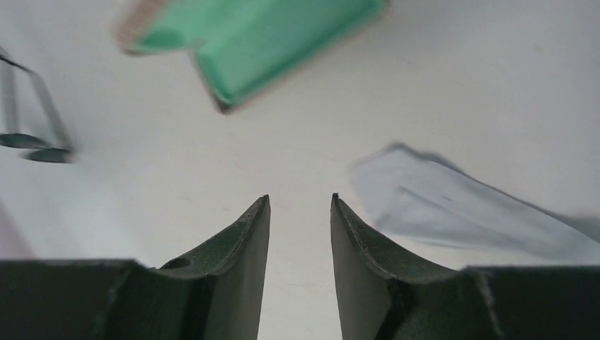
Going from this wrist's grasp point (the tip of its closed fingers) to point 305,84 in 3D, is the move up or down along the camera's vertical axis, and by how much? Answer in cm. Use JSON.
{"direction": "up", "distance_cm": 8.5}

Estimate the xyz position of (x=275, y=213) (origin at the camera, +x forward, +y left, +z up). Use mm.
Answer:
(300, 27, -43)

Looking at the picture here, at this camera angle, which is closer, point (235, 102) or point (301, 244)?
point (235, 102)

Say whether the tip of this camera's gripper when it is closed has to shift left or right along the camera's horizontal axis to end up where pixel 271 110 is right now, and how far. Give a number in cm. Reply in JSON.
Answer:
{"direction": "left", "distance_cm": 2.6}

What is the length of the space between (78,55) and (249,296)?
40.4cm

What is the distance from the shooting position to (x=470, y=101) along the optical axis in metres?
0.197

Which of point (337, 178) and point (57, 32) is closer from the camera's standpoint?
point (337, 178)

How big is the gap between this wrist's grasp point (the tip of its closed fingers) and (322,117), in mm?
115

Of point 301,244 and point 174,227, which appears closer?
point 301,244

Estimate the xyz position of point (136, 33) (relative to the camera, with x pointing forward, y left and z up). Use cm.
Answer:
(20.1, 11.1, 9.1)

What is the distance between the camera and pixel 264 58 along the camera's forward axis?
0.247 metres

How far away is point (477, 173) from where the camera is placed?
20.9 centimetres

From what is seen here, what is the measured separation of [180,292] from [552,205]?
0.772 feet

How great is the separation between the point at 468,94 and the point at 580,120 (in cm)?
6.1

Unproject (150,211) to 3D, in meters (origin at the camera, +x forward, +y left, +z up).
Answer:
(0.393, 0.197, -0.053)

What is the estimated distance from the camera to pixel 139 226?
0.415m

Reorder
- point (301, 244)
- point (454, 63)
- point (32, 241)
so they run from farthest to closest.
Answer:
point (32, 241)
point (301, 244)
point (454, 63)

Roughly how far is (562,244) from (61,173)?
23.80 inches

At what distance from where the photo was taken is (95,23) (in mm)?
326

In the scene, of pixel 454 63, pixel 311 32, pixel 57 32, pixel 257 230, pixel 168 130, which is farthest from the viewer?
pixel 57 32

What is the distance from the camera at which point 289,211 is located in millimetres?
292

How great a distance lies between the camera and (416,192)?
232mm

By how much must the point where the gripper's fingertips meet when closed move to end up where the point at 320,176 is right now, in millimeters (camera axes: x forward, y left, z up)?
(115, -17, 12)

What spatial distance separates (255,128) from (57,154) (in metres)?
0.326

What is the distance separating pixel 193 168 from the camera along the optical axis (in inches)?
13.06

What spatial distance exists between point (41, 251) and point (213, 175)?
21.02 inches

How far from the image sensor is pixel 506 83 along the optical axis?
0.609 feet
